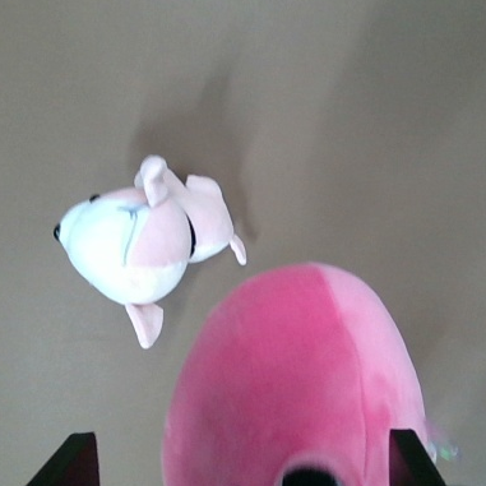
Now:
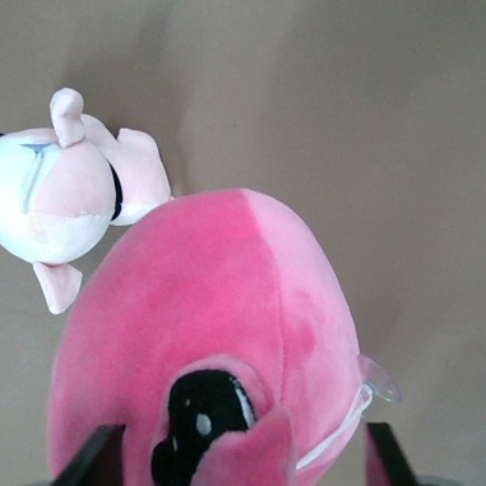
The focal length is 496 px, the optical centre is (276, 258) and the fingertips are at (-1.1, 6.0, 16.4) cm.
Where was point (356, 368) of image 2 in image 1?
[423, 430]
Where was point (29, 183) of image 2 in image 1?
[127, 240]
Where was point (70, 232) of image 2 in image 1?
[159, 279]
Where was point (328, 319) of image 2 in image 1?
[400, 394]
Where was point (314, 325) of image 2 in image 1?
[389, 404]
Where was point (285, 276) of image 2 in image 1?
[364, 363]
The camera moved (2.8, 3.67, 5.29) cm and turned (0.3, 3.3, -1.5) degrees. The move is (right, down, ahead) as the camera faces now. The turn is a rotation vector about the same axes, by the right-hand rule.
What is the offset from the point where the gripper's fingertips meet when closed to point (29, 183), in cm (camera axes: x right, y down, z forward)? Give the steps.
In image 1: (127, 240)
Lens distortion: small
With the camera's turn undone = (127, 240) rotated by (-0.3, -3.3, 1.5) degrees = (96, 238)
Shift in x = 96 - 29 = 67 px
Pixels from centre = 96 - 276 = -180 px
Depth = (focal length * move right - pixels from centre * move ahead) / shift = (496 * 2.8 - (-180) * 5.29) / 67 = (1388.8 - (-952.2)) / 67 = 2341 / 67 = 34.9 cm
Right of the camera ≈ -17.5 cm
Down from the camera ≈ -5.4 cm
Offset = (right, down, depth) - fingertips = (-17.5, -5.4, 34.9) - (-1.1, 6.0, 16.4) = (-16.4, -11.4, 18.5) cm
Is that point where the fingertips would close? no
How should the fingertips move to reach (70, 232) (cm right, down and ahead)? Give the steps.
In image 1: (159, 279)
Lens distortion: small
With the camera's turn undone = (159, 279) rotated by (-0.3, -3.3, 1.5) degrees = (128, 278)
Shift in x = 128 - 70 = 58 px
Pixels from centre = 128 - 276 = -148 px
Depth = (focal length * move right - pixels from centre * move ahead) / shift = (496 * 2.8 - (-148) * 5.29) / 58 = (1388.8 - (-782.92)) / 58 = 2171.72 / 58 = 37.4 cm
Right of the camera = (x - centre x) * depth / focal length = (70 - 276) * 37.4 / 496 = -15.5 cm
Down from the camera = (y - centre y) * depth / focal length = (232 - 258) * 37.4 / 496 = -2.0 cm
Offset = (right, down, depth) - fingertips = (-15.5, -2.0, 37.4) - (-1.1, 6.0, 16.4) = (-14.4, -8.0, 21.0) cm
Is that point where the fingertips would close? no
